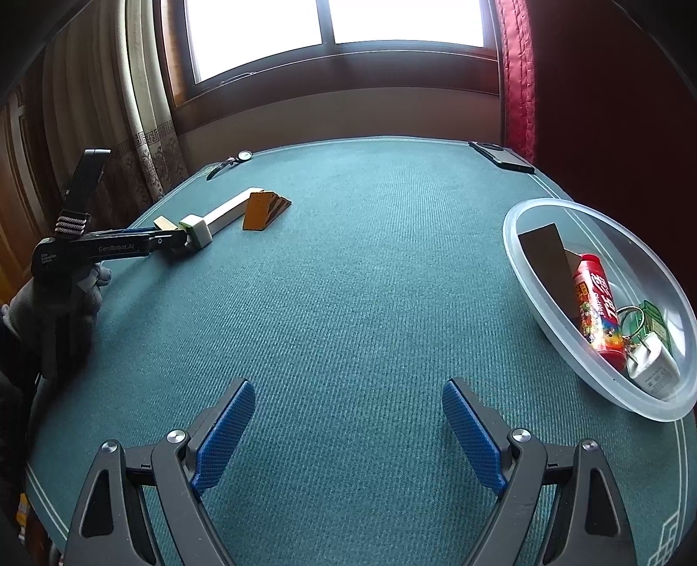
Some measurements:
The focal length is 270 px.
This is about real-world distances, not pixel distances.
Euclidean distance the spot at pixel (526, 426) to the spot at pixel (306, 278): 17 cm
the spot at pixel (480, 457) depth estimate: 7 cm
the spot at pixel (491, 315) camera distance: 15 cm
